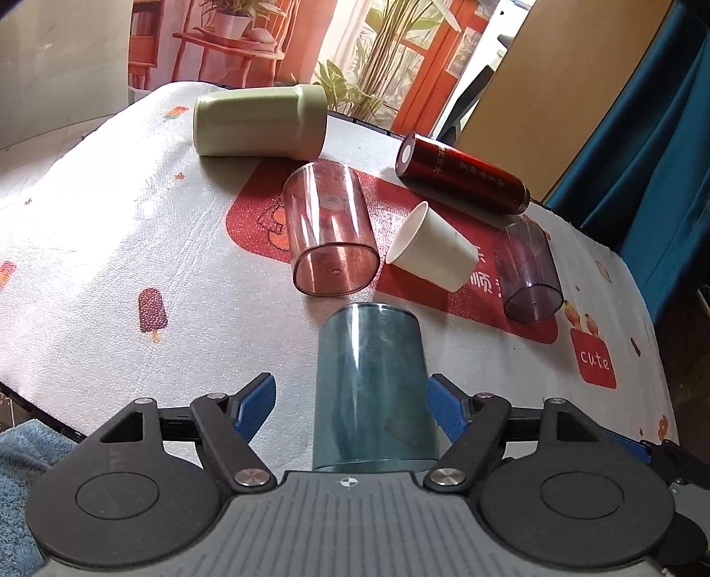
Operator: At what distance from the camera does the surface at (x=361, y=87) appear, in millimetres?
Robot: approximately 787 millimetres
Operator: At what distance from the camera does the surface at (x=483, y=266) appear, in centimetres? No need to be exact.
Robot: approximately 35 centimetres
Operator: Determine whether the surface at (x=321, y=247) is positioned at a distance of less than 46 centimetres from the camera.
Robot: yes
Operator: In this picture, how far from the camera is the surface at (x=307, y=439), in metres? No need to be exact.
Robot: approximately 0.19 metres
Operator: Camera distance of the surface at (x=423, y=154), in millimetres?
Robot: approximately 366 millimetres
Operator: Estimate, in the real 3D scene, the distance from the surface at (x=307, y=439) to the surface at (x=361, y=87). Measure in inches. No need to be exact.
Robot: approximately 36 inches
